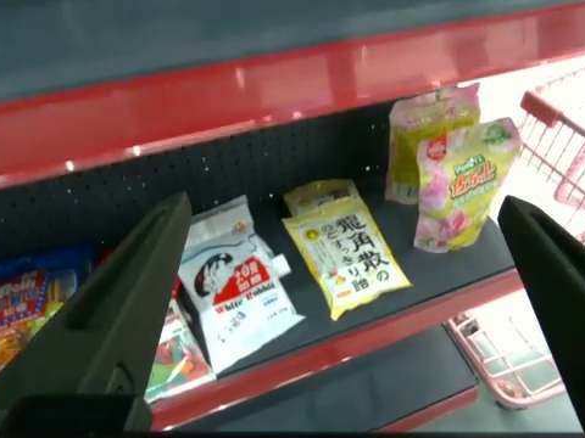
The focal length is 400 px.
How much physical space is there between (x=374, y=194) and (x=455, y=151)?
197mm

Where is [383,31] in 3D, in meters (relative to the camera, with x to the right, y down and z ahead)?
(0.056, -0.116, 0.246)

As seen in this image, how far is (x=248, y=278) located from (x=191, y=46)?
1.230 feet

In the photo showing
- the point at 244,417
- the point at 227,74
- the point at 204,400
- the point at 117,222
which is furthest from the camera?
the point at 244,417

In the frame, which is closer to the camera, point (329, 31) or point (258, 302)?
point (329, 31)

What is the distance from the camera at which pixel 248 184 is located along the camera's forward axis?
679 millimetres

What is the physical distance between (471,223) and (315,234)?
23.9cm

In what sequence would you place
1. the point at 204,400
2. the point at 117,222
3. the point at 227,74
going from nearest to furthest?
1. the point at 227,74
2. the point at 204,400
3. the point at 117,222

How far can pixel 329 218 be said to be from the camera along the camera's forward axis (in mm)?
649

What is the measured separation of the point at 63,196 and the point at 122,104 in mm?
431

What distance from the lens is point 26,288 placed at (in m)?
0.580

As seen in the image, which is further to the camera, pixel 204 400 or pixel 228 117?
pixel 204 400

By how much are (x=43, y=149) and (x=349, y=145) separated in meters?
0.538

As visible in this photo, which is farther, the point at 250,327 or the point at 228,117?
the point at 250,327

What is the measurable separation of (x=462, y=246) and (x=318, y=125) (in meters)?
0.303

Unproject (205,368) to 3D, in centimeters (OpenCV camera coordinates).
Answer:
(-10.9, 19.0, 51.2)

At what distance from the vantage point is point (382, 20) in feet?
0.800

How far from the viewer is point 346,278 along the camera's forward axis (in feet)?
1.882

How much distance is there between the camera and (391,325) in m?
0.565

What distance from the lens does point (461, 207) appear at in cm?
57.3

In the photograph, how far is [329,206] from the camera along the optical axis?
26.30 inches

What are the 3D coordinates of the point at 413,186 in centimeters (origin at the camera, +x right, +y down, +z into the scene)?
(20.6, -5.4, 66.8)

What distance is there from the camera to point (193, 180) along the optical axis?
639mm
